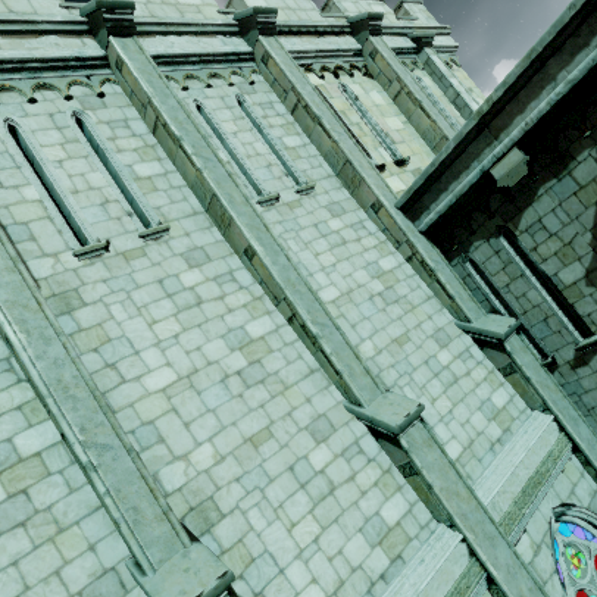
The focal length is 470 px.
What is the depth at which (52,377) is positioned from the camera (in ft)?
17.7

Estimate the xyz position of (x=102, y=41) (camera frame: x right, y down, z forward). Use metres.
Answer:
(-3.31, -4.38, 8.52)

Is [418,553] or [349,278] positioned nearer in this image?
[418,553]

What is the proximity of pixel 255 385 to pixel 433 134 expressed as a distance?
855cm

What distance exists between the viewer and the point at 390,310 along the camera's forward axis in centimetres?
844

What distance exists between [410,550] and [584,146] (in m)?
6.36

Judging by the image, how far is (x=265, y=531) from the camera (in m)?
5.66

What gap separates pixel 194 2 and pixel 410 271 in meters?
7.35

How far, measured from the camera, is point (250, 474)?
19.6ft

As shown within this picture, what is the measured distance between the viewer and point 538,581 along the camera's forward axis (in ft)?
20.2

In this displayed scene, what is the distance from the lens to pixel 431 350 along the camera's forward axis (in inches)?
325

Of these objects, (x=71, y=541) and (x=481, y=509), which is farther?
(x=481, y=509)

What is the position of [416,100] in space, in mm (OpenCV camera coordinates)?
(3051, -5018, 11919)

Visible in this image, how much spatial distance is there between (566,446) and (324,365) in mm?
4651

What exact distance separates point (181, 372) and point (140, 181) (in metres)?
3.36

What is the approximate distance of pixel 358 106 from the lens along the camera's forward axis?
1169 cm

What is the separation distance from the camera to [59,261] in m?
6.68

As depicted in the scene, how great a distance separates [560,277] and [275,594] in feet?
21.4

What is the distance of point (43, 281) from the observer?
6.45 meters

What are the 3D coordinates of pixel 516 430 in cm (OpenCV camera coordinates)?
(388, 233, 796)

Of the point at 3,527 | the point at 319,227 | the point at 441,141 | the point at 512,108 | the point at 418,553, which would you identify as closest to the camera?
the point at 3,527

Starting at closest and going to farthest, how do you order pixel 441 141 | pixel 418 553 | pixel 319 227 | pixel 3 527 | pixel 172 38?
pixel 3 527 → pixel 418 553 → pixel 319 227 → pixel 172 38 → pixel 441 141

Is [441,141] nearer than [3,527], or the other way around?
[3,527]
